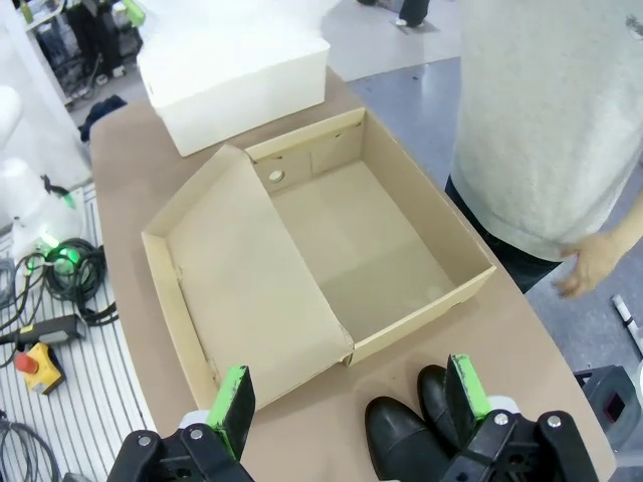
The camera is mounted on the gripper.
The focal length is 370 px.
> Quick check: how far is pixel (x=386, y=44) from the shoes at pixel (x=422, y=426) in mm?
approx. 2505 millimetres
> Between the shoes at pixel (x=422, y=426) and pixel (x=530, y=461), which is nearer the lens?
pixel (x=530, y=461)
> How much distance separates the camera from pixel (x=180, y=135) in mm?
approx. 621 millimetres
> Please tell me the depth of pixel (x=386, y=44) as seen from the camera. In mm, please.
approx. 2235 millimetres
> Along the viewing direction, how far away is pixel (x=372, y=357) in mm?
approx. 470 millimetres
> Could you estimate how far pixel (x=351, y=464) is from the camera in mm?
approx. 408 millimetres
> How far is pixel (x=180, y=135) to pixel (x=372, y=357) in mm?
approx. 503 millimetres
